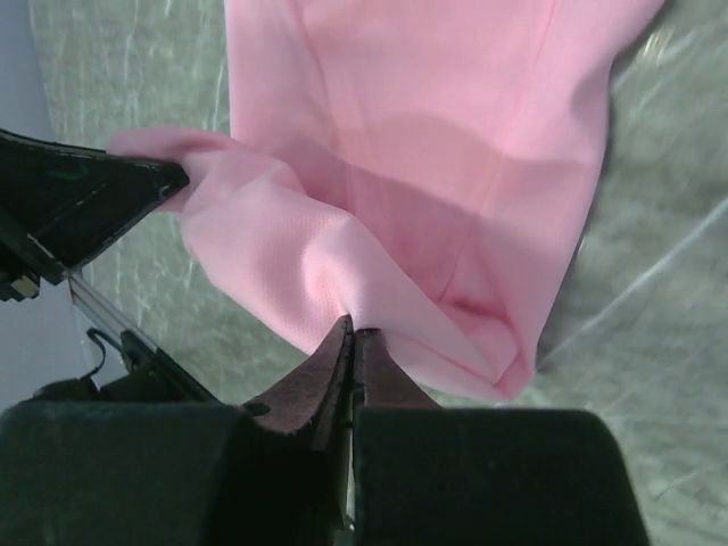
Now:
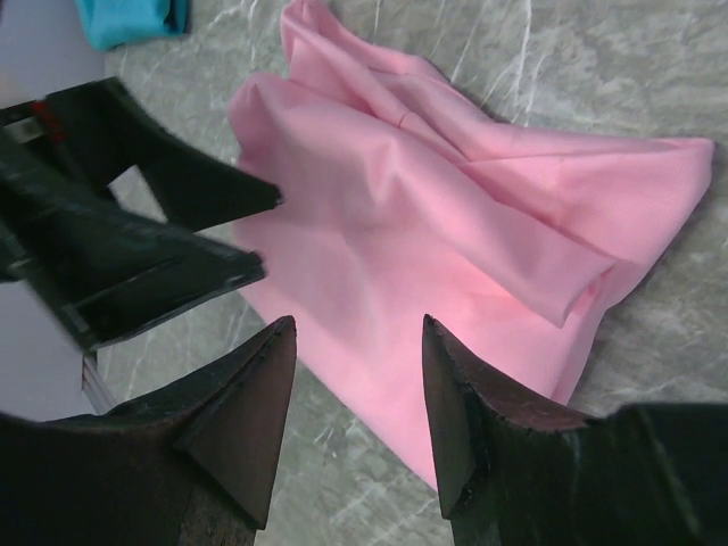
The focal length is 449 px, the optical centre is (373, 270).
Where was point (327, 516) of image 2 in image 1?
hidden
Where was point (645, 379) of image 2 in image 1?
out of view
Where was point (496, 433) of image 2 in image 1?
on the gripper
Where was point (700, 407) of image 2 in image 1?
on the gripper
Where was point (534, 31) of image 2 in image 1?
out of view
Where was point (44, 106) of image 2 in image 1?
moved
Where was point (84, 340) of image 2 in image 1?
moved
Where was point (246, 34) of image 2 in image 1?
out of view
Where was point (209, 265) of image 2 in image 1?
moved
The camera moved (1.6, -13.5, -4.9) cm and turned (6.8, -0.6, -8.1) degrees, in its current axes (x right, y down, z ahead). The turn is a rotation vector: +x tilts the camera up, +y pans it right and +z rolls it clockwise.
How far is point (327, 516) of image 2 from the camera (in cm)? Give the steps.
Same point in image 1: hidden, so can't triangulate
Depth by eye ≈ 35.1 cm
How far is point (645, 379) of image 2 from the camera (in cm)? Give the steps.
Same point in image 1: out of view, so can't triangulate
Depth by eye ≈ 19.1 cm
